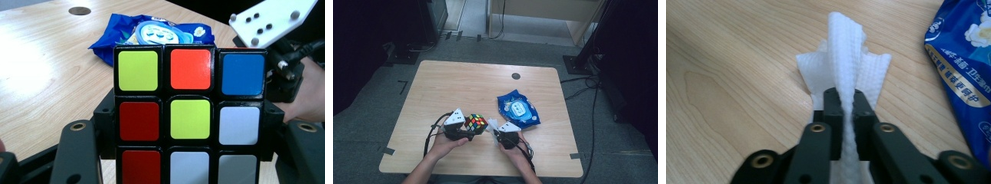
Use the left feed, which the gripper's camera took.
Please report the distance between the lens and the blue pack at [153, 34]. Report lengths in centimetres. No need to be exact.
29 cm, roughly.
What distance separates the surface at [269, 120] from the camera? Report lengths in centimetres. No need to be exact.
7 cm, roughly.
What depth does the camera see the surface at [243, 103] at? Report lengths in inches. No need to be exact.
That's 3 in.
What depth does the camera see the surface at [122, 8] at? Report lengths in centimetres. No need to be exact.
About 44 cm from the camera.
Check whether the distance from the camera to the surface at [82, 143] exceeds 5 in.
No.
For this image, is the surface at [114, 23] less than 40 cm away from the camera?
Yes.
